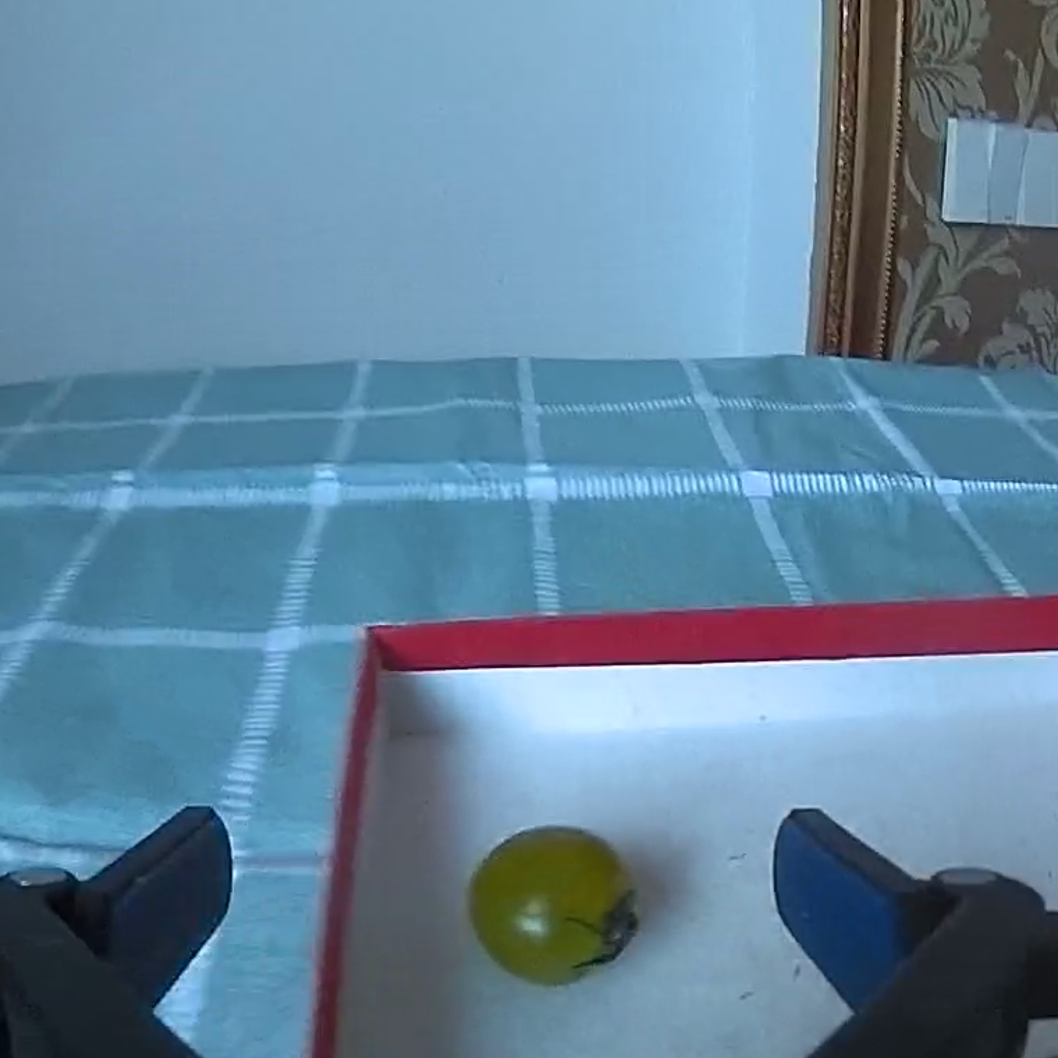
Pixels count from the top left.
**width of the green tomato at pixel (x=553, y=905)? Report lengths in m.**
0.034 m or so.

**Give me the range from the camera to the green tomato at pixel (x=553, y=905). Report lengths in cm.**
19.9 cm from the camera.

